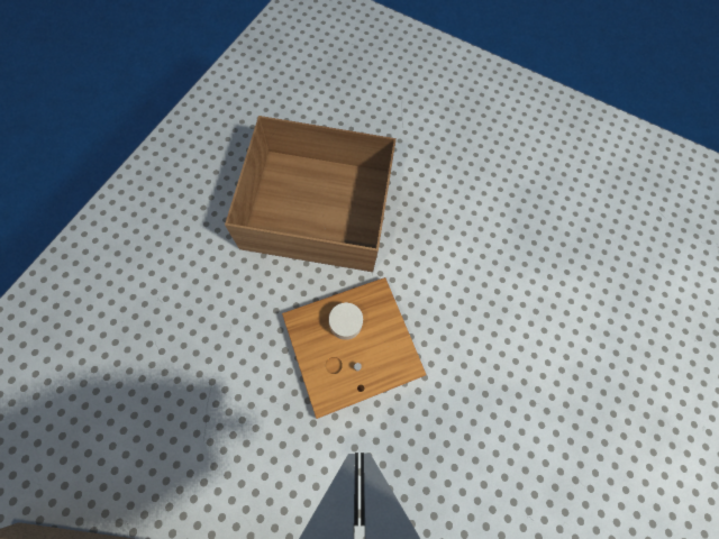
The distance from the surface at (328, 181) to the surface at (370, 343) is 0.166 m.
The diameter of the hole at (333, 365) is 0.014 m.
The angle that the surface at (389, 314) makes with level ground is 0°.
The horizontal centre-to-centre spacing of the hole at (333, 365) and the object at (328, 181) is 0.151 m.
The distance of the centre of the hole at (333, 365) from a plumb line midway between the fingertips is 0.060 m.
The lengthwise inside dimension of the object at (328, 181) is 0.122 m.
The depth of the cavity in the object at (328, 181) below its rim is 0.050 m.
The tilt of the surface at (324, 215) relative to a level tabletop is 0°.
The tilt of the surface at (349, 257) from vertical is 0°.
